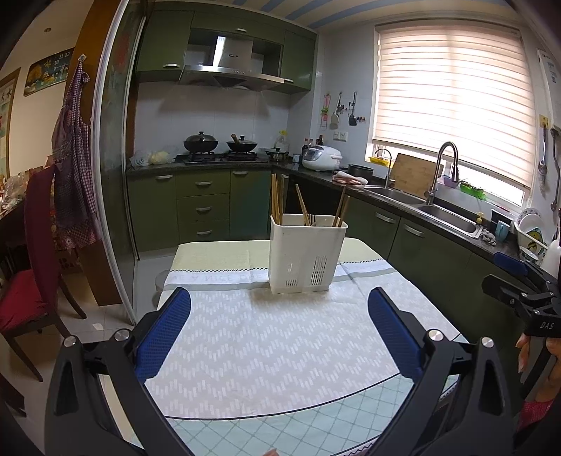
For this image, determine the depth of the spot at (244, 94).
A: 97 cm B: 416 cm C: 861 cm D: 201 cm
D
Work out how far the spot at (225, 211) is from the spot at (124, 178).
A: 93 cm B: 21 cm C: 195 cm D: 45 cm
A
is the spot at (150, 192) behind the spot at (193, 236) depth-wise
A: Yes B: No
B
